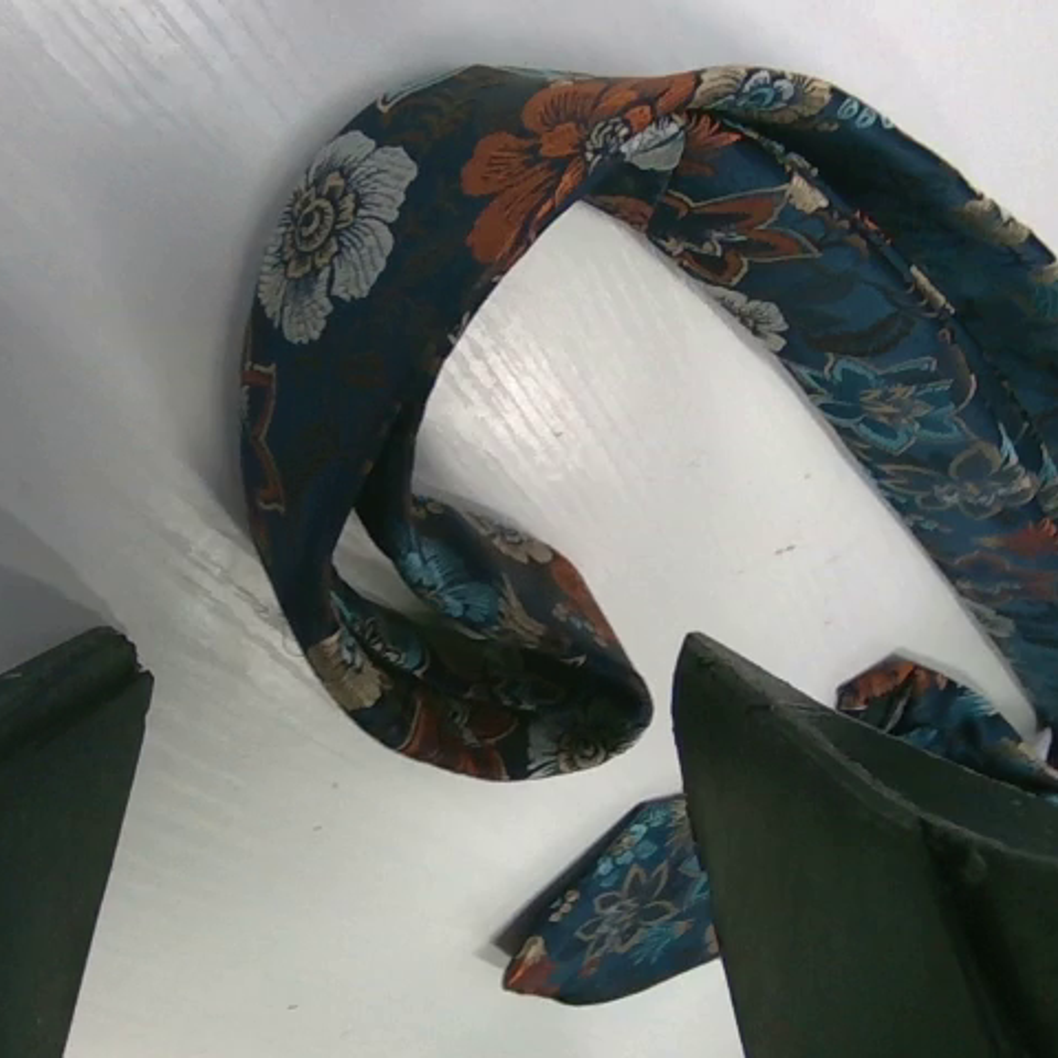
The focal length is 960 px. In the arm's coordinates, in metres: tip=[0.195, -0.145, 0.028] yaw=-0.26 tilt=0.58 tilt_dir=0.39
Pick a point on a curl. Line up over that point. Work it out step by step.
Curl: pixel (406, 657)
Going straight down, the gripper lands at: (390, 632)
Offset right in the picture ~ 0.003 m
Offset up in the picture ~ -0.007 m
Picture right, in the arm's axes = (cos(yaw), sin(yaw)) = (cos(-0.26), sin(-0.26)) = (0.966, -0.257)
Picture up, in the arm's axes = (-sin(yaw), cos(yaw)) = (0.257, 0.966)
Move = offset right * picture right + offset up * picture up = 0.003 * (0.966, -0.257) + (-0.007) * (0.257, 0.966) = (0.001, -0.008) m
New position = tip + move = (0.195, -0.145) + (0.001, -0.008) = (0.196, -0.153) m
Length of the move = sqrt(0.001**2 + (-0.008)**2) = 0.008 m
Lined up before the move (within 0.02 m)? 0.008 < 0.02, so yes
